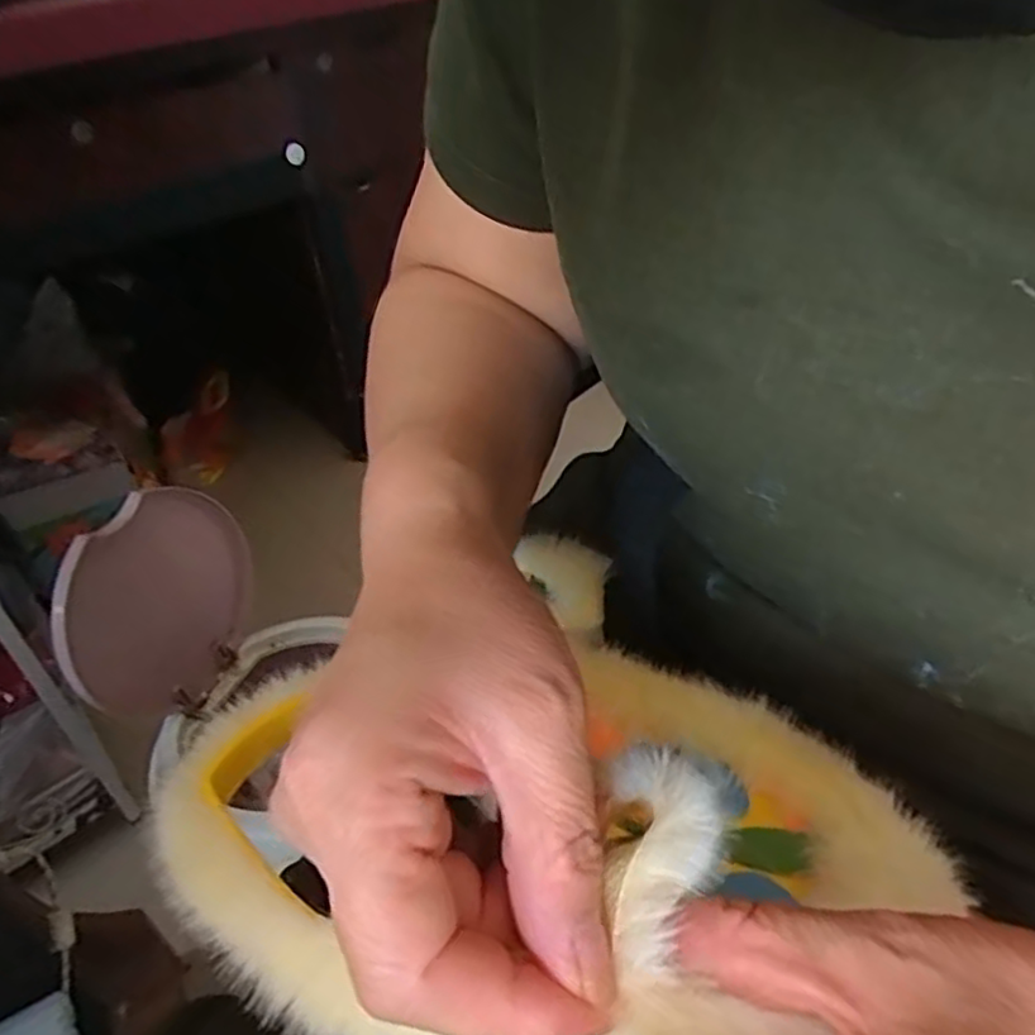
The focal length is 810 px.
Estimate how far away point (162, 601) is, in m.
0.633
